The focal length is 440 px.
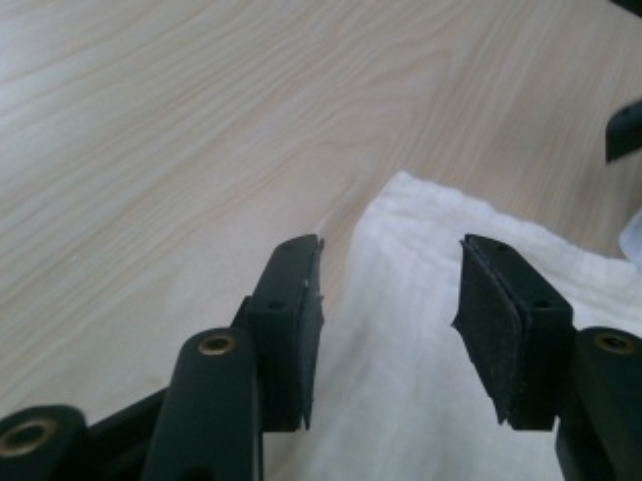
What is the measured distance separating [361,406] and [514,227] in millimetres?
111

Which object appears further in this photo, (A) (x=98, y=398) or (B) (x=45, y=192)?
(B) (x=45, y=192)

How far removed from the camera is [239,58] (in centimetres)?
22.6

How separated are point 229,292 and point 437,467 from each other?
3.61 inches

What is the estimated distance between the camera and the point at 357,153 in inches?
8.14

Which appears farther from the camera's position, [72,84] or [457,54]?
[457,54]

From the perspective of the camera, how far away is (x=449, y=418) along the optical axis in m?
0.150

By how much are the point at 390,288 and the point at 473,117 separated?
0.402 ft

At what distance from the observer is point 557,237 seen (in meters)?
0.200

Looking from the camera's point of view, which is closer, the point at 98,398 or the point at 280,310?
the point at 280,310

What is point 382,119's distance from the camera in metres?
0.222

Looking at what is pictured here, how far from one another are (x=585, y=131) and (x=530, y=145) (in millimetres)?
47

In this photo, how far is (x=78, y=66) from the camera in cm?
20.3

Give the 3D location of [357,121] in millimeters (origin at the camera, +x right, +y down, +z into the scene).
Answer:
(18, -59, 218)

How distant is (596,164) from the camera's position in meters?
0.238

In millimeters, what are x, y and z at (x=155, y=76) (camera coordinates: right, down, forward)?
(-76, -76, 208)

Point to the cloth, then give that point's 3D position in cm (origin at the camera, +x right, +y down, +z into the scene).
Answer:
[396, 355], at (2.7, 4.2, 15.8)

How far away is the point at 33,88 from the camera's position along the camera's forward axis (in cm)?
19.1
